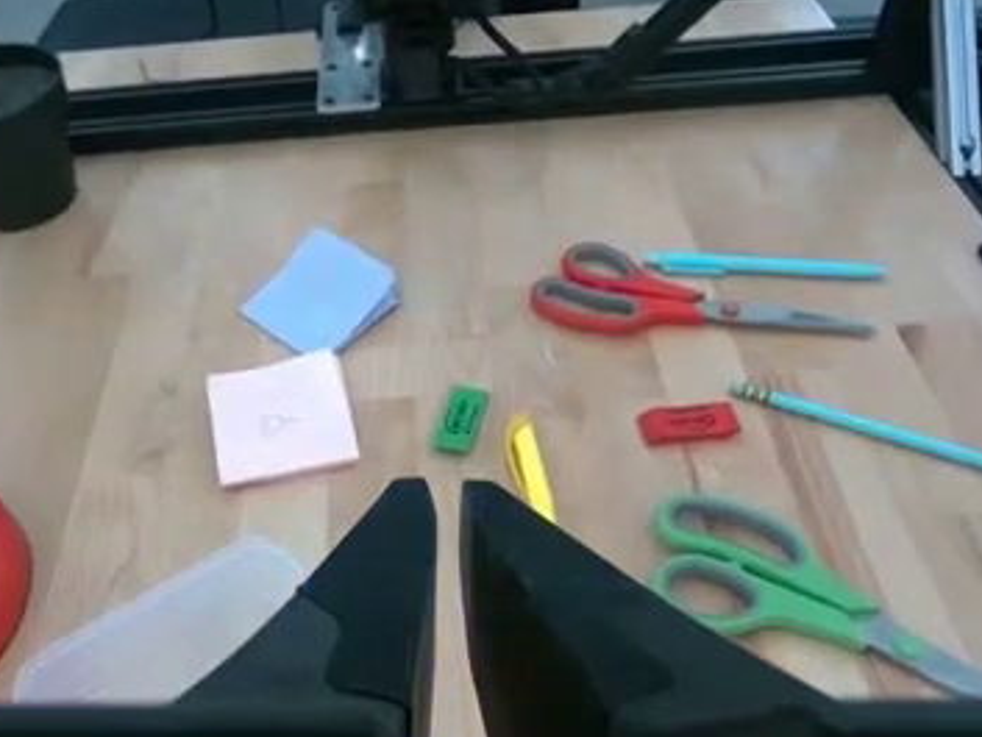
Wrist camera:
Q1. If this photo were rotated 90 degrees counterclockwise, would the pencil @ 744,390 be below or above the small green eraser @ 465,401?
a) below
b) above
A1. b

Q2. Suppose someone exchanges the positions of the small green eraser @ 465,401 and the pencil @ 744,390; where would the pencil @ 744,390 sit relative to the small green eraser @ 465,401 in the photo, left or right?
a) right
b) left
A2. b

